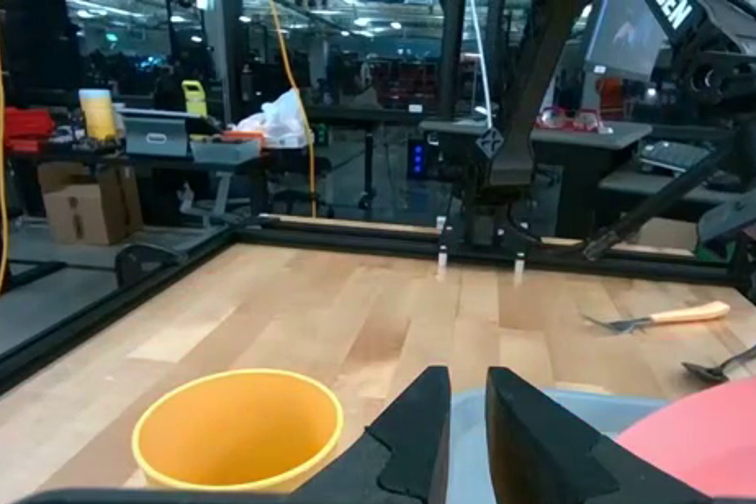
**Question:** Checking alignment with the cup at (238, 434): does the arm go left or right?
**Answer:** Left

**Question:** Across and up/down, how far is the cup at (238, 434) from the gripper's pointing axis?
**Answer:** 94 millimetres left and 88 millimetres down

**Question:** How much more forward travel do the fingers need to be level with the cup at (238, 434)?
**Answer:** 113 millimetres

